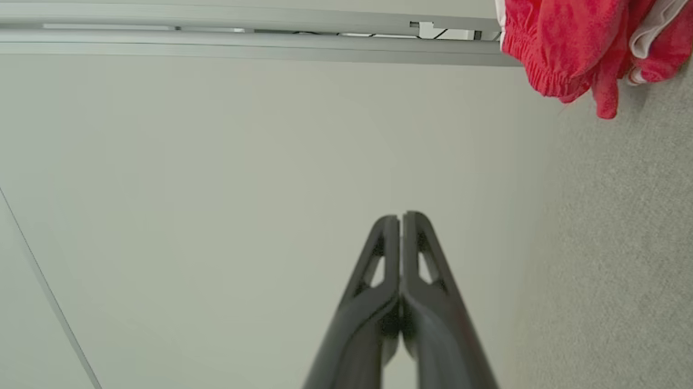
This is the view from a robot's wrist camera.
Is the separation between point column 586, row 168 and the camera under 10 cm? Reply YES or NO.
NO
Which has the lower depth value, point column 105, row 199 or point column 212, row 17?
point column 212, row 17
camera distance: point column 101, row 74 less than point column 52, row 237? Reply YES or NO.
YES
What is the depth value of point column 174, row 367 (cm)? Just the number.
101.6
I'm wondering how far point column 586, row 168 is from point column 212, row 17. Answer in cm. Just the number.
51.0
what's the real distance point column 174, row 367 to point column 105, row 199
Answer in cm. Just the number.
42.5
